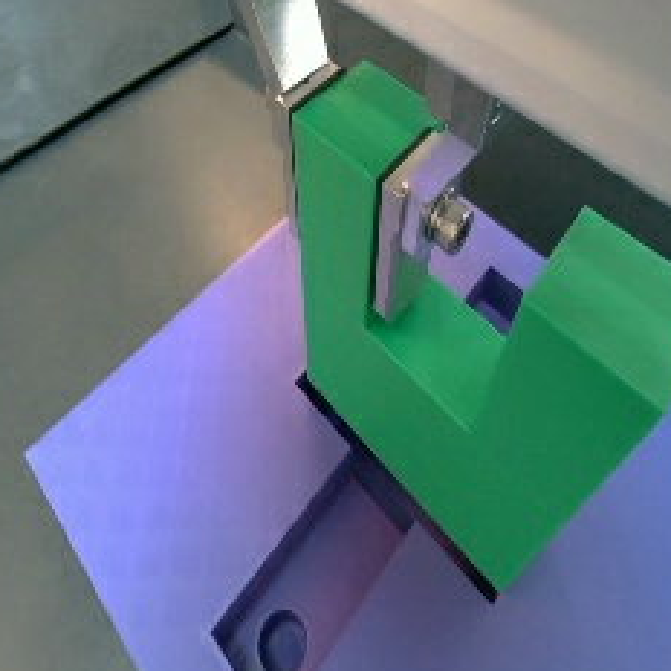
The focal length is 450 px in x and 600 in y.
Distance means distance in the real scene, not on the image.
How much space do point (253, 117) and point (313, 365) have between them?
0.250m

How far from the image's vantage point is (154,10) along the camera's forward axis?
403 mm

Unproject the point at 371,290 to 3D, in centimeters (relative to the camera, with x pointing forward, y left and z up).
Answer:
(13.9, -1.1, 1.0)

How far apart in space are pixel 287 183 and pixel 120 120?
0.305m

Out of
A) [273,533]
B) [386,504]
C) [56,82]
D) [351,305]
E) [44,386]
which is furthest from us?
[56,82]

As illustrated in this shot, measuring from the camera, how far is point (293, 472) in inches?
7.25

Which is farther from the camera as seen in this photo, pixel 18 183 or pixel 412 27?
pixel 18 183

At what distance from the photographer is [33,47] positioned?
1.164ft

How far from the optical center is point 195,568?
16.6 cm

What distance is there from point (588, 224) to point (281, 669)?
0.521 ft

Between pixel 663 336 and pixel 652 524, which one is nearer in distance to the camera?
pixel 663 336

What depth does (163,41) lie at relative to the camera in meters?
0.407

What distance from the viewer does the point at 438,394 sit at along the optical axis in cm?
13.8

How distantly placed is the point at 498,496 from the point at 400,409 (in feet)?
0.123

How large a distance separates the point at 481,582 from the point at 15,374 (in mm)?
269

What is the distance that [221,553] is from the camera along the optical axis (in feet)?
0.553

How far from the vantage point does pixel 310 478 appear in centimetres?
18.3

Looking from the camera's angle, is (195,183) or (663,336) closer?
(663,336)

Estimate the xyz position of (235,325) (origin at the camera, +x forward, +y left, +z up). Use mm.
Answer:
(217, 48, 4)

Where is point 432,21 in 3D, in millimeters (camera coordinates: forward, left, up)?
(77, -16, 40)

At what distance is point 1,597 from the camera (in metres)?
0.209

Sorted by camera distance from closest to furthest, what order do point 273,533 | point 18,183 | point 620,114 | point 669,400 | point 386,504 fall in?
1. point 620,114
2. point 669,400
3. point 273,533
4. point 386,504
5. point 18,183

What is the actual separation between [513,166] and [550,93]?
0.969 feet
